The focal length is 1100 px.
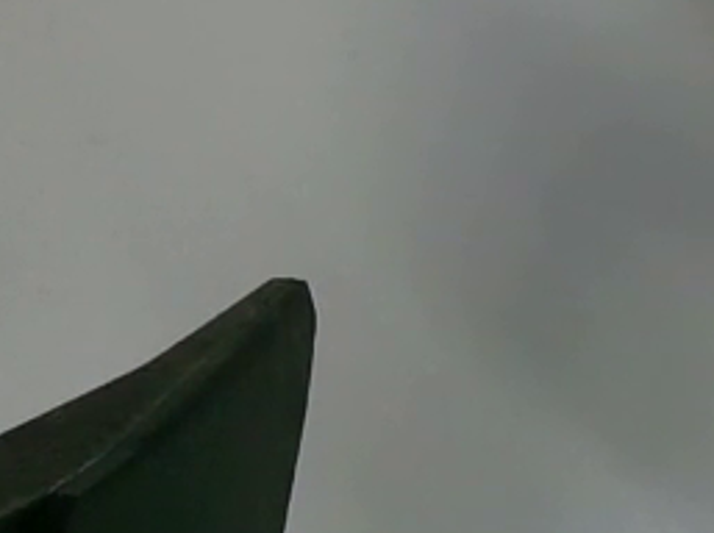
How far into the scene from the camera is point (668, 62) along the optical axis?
10.25 inches

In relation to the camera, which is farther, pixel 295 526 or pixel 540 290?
pixel 295 526

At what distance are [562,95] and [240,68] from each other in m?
0.097

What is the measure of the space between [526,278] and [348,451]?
2.83 inches

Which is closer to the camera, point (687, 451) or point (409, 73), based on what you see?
point (687, 451)

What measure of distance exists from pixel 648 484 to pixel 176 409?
0.644 ft

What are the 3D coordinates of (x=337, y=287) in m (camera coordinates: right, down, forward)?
(-0.005, 0.005, 0.311)

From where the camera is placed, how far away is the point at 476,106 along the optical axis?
28.6 centimetres

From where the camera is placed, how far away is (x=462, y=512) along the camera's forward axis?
0.299 meters

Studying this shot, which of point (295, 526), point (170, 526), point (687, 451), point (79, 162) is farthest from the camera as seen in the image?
point (79, 162)

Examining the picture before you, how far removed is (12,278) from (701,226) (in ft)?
0.711

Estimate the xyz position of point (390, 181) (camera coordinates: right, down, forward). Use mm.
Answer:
(9, -23, 300)

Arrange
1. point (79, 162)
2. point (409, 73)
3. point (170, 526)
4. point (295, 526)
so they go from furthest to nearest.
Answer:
point (79, 162)
point (295, 526)
point (409, 73)
point (170, 526)

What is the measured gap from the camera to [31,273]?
36.2 cm

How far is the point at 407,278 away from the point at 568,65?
0.073 m

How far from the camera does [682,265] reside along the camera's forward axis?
0.264m

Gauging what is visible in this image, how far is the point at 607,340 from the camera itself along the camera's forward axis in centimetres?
27.5

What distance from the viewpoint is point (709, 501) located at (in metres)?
0.267

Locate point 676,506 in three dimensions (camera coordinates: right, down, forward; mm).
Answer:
(79, 60, 271)

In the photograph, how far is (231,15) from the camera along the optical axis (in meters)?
0.320

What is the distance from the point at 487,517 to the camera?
29.6 centimetres

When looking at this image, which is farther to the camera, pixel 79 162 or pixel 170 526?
pixel 79 162

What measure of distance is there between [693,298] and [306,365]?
0.143m
